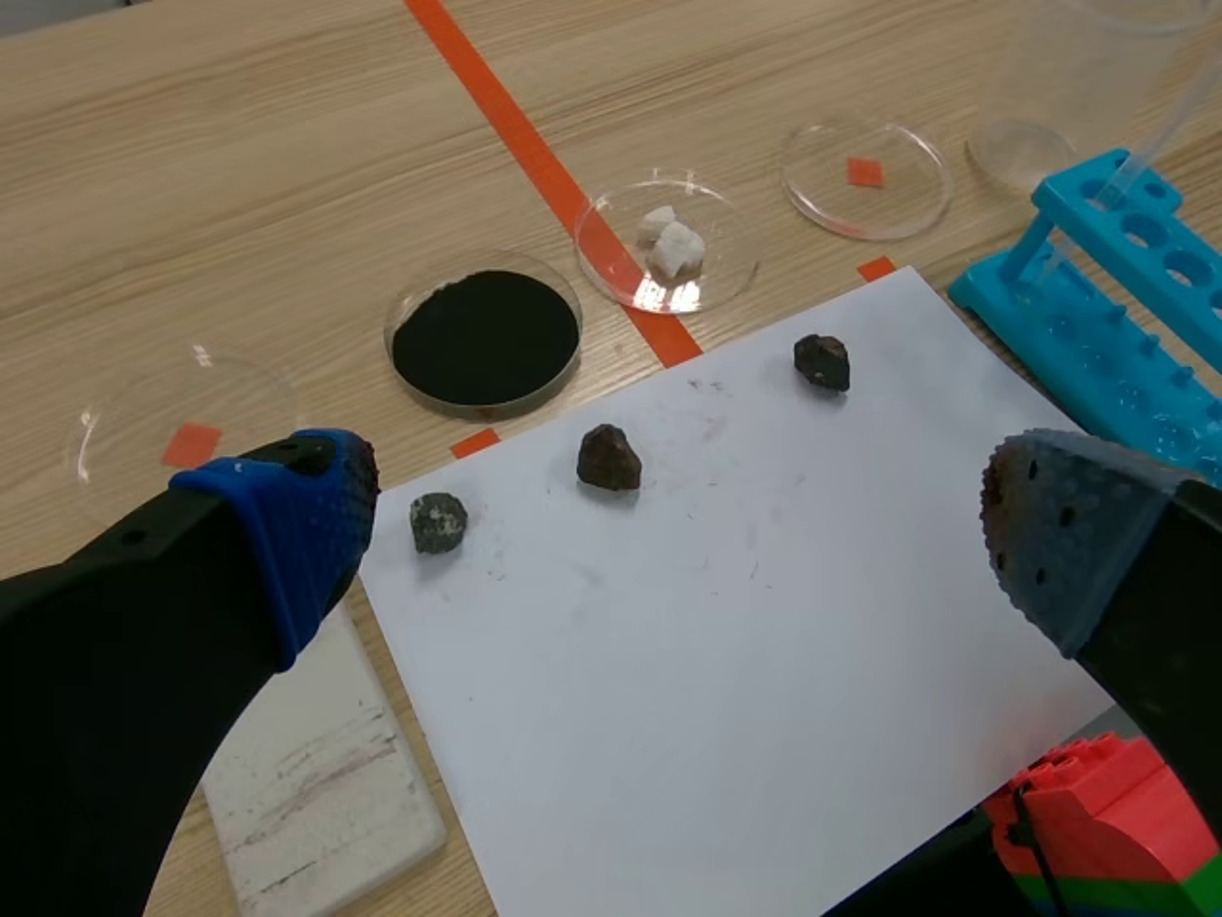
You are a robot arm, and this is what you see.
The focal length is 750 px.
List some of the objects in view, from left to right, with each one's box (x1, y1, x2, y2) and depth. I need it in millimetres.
petri dish: [67, 342, 298, 525]; 324 mm
white paper sheet: [363, 269, 1107, 917]; 285 mm
black powder: [391, 271, 579, 405]; 344 mm
dark rock: [409, 493, 468, 554]; 280 mm
petri dish: [573, 168, 760, 313]; 376 mm
dark rock: [577, 424, 642, 491]; 300 mm
white chalk piece: [638, 204, 676, 246]; 370 mm
white chalk piece: [647, 222, 705, 279]; 361 mm
petri dish: [781, 115, 953, 241]; 408 mm
dark rock: [794, 334, 850, 392]; 327 mm
blue test tube rack: [949, 151, 1222, 487]; 332 mm
clear plastic cup: [968, 0, 1212, 191]; 370 mm
red toy brick: [985, 736, 1218, 883]; 221 mm

